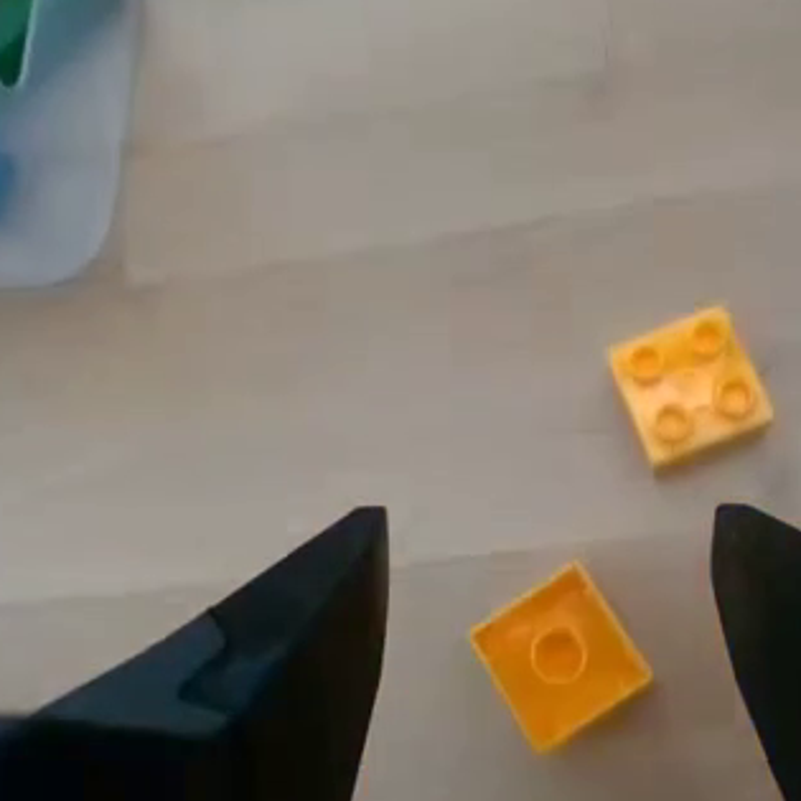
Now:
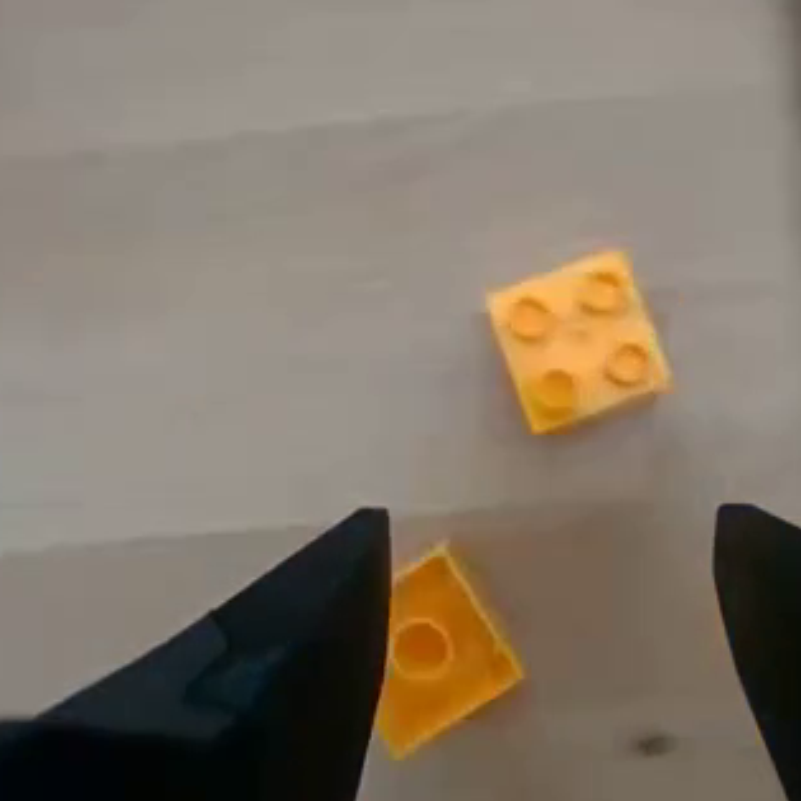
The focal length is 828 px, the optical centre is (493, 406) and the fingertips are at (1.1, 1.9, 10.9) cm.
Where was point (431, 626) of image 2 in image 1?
[566, 636]
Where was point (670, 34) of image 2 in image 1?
[757, 130]
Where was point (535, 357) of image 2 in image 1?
[650, 396]
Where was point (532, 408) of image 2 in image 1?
[650, 441]
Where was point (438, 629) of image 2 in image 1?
[573, 638]
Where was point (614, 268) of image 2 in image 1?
[716, 320]
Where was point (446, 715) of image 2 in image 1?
[582, 715]
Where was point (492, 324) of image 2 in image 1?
[612, 371]
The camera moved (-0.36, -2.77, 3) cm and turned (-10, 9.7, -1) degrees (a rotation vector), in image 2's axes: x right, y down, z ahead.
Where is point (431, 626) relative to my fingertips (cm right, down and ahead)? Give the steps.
Match in image 1: (566, 636)
Lens distortion: small
Corrected for the turn = (566, 636) rotated by (10, -9.7, 1) degrees = (422, 486)
Shift in y = 486 - 626 = -140 px
Pixels from centre = 486 - 406 = 80 px
Depth = (focal length * move down - pixels from centre * move ahead) / shift = (828 * (-2.77) - 80 * 3) / (-140) = (-2293.56 - 240) / (-140) = -2533.56 / (-140) = 18.1 cm
Right of the camera = (x - centre x) * depth / focal length = (431 - 493) * 18.1 / 828 = -1.4 cm
Down from the camera = (y - centre y) * depth / focal length = (626 - 406) * 18.1 / 828 = 4.8 cm
From the fingertips = (right, down, depth) - fingertips = (-1.4, 4.8, 18.1) - (1.1, 1.9, 10.9) = (-2.5, 2.9, 7.2) cm
Is that point where the fingertips would close? no
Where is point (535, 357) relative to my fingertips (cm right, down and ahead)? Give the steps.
Match in image 1: (650, 396)
Lens distortion: small
Corrected for the turn = (650, 396) rotated by (10, -9.7, 1) degrees = (511, 252)
Shift in y = 252 - 357 = -105 px
Pixels from centre = 252 - 406 = -154 px
Depth = (focal length * move down - pixels from centre * move ahead) / shift = (828 * (-2.77) - (-154) * 3) / (-105) = (-2293.56 - (-462)) / (-105) = -1831.56 / (-105) = 17.4 cm
Right of the camera = (x - centre x) * depth / focal length = (535 - 493) * 17.4 / 828 = 0.9 cm
Down from the camera = (y - centre y) * depth / focal length = (357 - 406) * 17.4 / 828 = -1.0 cm
From the fingertips = (right, down, depth) - fingertips = (0.9, -1.0, 17.4) - (1.1, 1.9, 10.9) = (-0.2, -2.9, 6.5) cm
Is that point where the fingertips would close? no
